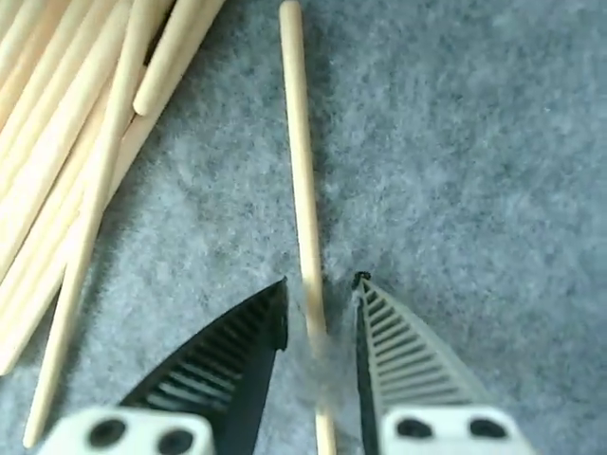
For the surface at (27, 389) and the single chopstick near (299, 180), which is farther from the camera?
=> surface at (27, 389)
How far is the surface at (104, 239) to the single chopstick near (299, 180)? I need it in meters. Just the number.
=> 0.068
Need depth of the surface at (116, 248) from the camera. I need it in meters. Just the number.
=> 0.140
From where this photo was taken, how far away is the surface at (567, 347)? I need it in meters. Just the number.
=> 0.126
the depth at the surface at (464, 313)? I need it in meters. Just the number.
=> 0.128
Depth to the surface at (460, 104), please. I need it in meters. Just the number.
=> 0.115
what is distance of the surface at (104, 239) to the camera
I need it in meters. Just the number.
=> 0.140
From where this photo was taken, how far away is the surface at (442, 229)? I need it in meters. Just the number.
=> 0.124
